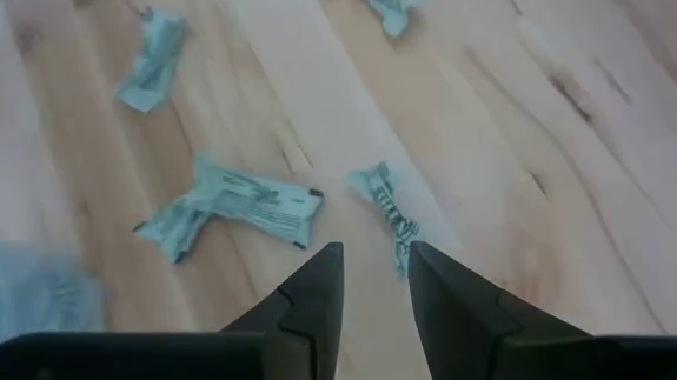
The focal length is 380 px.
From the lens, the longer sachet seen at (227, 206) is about 0.177 m away.
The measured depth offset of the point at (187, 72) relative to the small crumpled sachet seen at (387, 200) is 0.055 m.
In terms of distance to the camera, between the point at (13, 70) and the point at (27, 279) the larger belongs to the point at (13, 70).
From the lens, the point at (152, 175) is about 0.207 m away.
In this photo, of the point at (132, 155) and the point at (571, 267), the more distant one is the point at (132, 155).
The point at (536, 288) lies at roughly 0.166 m from the camera.
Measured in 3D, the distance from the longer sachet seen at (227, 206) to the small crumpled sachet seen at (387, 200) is 0.074 m.
